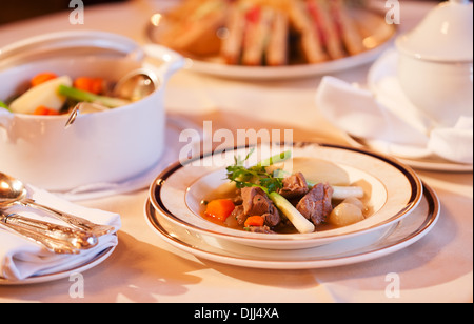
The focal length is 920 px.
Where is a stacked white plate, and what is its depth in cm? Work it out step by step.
Location: (294, 250)
Edges: (144, 213), (437, 210)
Size in the image = √((437 - 144)² + (213 - 210)²) = 293 px
Real size ≈ 26.3 cm
Depth = focal length · real size / size in the image = 920 · 26.3 / 293 = 82.6 cm
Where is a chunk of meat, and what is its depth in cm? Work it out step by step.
Location: (317, 203)
Edges: (308, 218), (328, 185)
Size in the image = √((328 - 308)² + (218 - 185)²) = 39 px
Real size ≈ 3.5 cm
Depth = focal length · real size / size in the image = 920 · 3.5 / 39 = 82.6 cm
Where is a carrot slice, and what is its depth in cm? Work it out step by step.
Location: (220, 208)
Edges: (205, 211), (234, 206)
Size in the image = √((234 - 205)² + (211 - 206)²) = 29 px
Real size ≈ 2.7 cm
Depth = focal length · real size / size in the image = 920 · 2.7 / 29 = 85.7 cm
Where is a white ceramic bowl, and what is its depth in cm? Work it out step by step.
Location: (356, 164)
Edges: (152, 200), (421, 189)
Size in the image = √((421 - 152)² + (200 - 189)²) = 269 px
Real size ≈ 25.4 cm
Depth = focal length · real size / size in the image = 920 · 25.4 / 269 = 86.9 cm
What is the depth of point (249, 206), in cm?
83.1
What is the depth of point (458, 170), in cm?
99.7
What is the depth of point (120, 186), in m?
0.96
